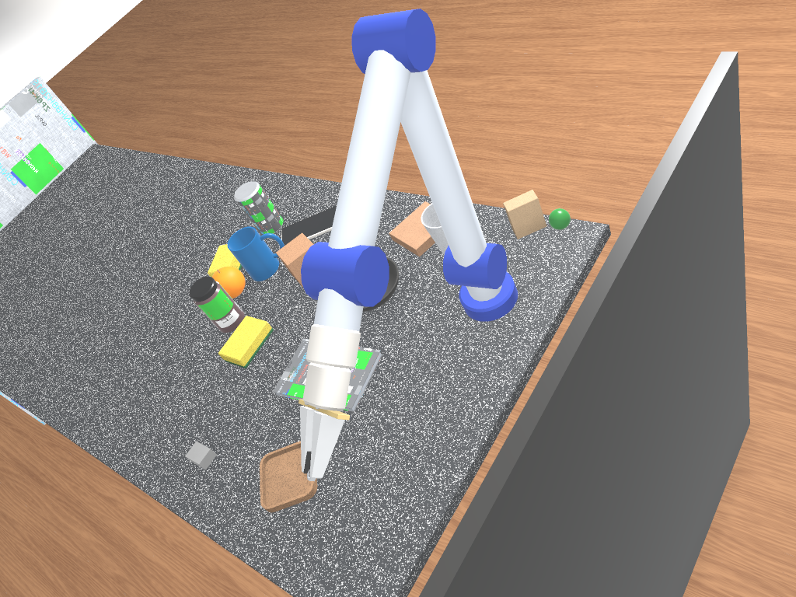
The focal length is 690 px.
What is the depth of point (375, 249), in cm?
86.3
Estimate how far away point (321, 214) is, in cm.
160.4
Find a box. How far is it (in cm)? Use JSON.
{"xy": [525, 214], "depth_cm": 128.5}
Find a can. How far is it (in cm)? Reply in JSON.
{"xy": [258, 207], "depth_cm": 158.0}
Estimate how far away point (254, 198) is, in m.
1.564
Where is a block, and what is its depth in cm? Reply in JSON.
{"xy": [200, 455], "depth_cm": 124.6}
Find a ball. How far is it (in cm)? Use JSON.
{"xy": [559, 219], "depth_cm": 127.0}
